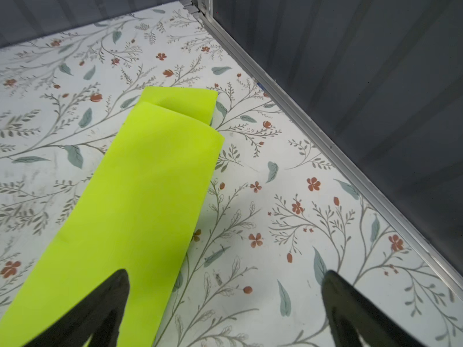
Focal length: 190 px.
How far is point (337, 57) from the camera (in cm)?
25.8
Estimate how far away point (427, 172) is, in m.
0.23
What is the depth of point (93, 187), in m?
0.20
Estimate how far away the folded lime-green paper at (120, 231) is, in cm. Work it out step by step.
Real size ≈ 11.7 cm
Opposite edges: (76, 204), (180, 269)
Size in pixels = √((180 - 76)² + (269 - 204)²) = 123 px
Depth = focal length × real size / size in pixels = 190 × 11.7 / 123 = 18.1 cm
